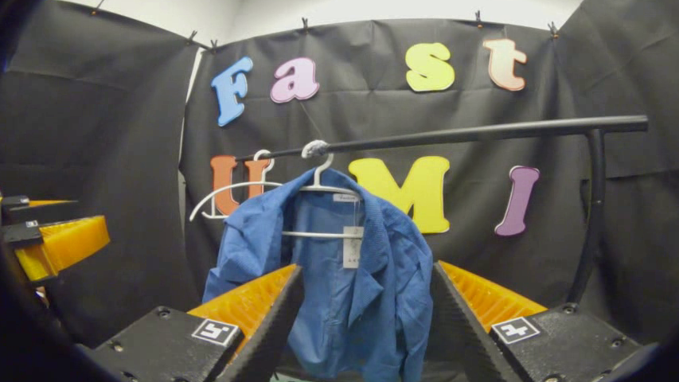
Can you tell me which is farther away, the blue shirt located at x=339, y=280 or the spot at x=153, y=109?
the spot at x=153, y=109

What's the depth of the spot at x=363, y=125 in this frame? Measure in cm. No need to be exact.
89 centimeters

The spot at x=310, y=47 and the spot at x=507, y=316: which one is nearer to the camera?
the spot at x=507, y=316

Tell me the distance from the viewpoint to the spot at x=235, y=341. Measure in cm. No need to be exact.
7 centimeters

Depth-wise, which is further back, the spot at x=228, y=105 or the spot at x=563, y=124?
the spot at x=228, y=105

